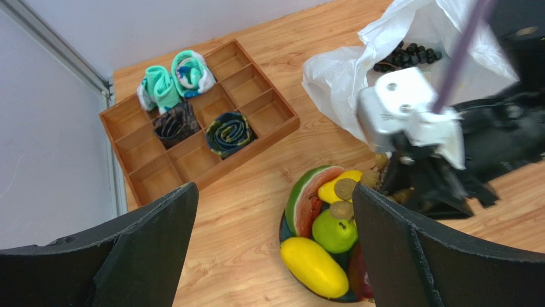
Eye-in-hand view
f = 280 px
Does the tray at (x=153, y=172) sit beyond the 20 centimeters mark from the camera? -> Yes
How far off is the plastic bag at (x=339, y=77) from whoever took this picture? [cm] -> 42.9 centimeters
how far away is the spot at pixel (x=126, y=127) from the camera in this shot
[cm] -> 62.3 centimeters
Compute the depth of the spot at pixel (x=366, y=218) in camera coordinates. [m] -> 0.126 meters
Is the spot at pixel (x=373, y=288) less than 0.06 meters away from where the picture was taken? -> No
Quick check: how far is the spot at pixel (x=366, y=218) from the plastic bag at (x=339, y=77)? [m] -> 0.344 meters
